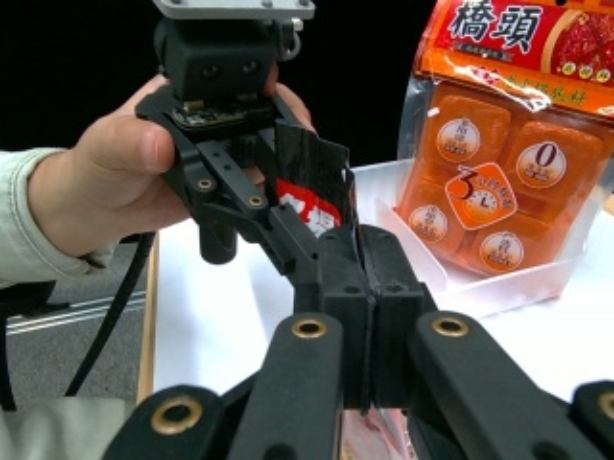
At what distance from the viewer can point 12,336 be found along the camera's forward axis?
131.4 centimetres

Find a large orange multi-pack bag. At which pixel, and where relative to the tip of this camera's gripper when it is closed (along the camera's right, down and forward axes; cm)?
[519, 163], offset (15.9, -6.2, 21.9)

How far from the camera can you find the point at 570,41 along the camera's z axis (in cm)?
29.9

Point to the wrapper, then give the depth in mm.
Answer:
(311, 177), 151 mm

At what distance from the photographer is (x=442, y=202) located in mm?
368

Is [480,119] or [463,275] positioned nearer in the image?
[480,119]

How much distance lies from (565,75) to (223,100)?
262mm

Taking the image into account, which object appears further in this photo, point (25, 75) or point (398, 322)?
point (25, 75)

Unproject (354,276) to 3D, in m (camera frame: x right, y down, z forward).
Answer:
(0.010, 0.010, 0.087)

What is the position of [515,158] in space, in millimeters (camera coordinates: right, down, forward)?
(169, -58, 331)

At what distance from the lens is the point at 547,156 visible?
31.9cm

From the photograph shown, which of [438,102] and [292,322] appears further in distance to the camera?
[438,102]

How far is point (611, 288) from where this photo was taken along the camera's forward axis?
36.8 centimetres

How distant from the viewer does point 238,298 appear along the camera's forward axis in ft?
1.26

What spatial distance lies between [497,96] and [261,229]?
0.26m

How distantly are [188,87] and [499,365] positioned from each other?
16.3cm

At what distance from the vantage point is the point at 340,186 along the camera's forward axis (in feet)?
0.46

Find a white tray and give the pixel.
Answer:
[451,278]

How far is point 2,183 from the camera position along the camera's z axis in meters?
0.27

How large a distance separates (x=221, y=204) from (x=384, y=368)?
114mm
